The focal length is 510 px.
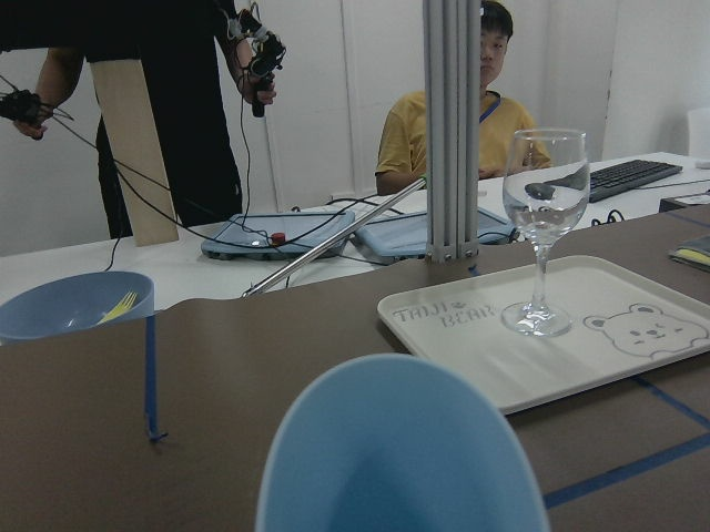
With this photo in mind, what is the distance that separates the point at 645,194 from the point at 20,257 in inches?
57.60

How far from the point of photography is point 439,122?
0.624 meters

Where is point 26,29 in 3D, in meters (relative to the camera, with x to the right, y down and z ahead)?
(-0.620, -0.451, 0.964)

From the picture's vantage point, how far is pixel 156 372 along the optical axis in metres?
0.495

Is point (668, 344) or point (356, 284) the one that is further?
point (356, 284)

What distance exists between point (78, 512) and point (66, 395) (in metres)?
0.153

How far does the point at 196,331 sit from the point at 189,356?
47 mm

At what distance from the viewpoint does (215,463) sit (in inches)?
15.00

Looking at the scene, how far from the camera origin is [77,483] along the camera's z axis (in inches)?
14.61

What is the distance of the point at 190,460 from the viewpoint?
15.20 inches

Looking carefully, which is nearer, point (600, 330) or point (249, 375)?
point (249, 375)

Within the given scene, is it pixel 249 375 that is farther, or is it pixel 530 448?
pixel 249 375

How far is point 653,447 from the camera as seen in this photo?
0.370 m

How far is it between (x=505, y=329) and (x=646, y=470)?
197 mm

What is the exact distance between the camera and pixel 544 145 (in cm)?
45.0

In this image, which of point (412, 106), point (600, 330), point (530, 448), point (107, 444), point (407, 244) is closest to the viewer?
point (530, 448)

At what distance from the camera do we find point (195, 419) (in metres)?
0.428

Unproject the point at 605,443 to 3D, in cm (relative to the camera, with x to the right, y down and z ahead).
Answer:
(18.3, 12.9, 37.6)

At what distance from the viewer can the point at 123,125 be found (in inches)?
41.70

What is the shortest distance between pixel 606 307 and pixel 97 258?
98.1cm

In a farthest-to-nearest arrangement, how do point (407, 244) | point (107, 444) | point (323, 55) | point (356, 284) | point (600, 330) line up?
point (323, 55), point (407, 244), point (356, 284), point (600, 330), point (107, 444)

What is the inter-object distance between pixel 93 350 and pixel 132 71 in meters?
0.719

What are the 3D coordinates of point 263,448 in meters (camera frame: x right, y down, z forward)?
(-0.070, 0.138, 0.394)
